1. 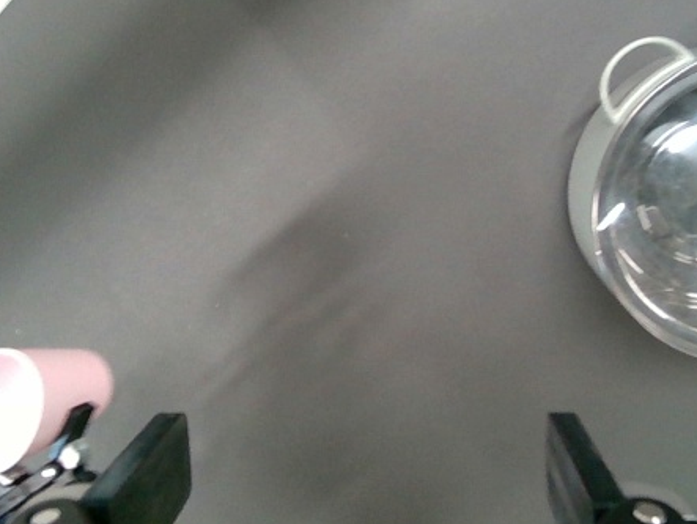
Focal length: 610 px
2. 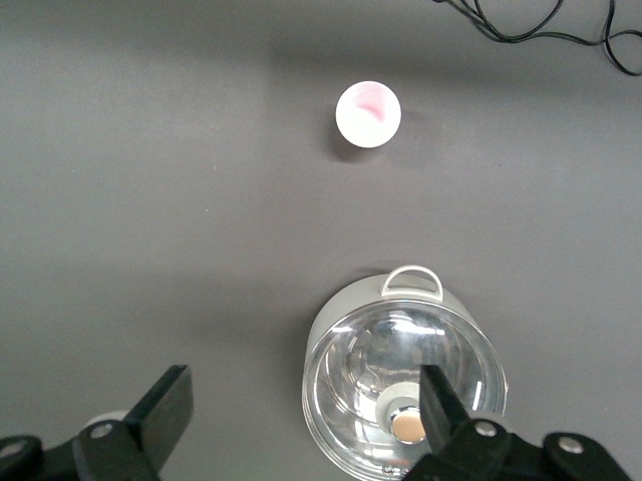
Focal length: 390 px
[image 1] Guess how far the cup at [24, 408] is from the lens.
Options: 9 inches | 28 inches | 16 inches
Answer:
16 inches
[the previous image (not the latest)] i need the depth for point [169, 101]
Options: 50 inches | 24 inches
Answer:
24 inches
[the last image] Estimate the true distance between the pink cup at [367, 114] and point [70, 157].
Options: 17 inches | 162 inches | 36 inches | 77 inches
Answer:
17 inches
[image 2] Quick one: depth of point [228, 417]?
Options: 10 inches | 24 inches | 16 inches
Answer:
24 inches
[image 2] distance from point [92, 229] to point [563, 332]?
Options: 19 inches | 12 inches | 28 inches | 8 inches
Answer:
28 inches
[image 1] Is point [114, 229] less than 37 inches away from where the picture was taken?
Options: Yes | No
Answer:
Yes
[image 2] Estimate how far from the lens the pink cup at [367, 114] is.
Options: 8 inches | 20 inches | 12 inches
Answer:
20 inches
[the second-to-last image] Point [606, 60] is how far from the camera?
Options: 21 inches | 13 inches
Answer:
21 inches
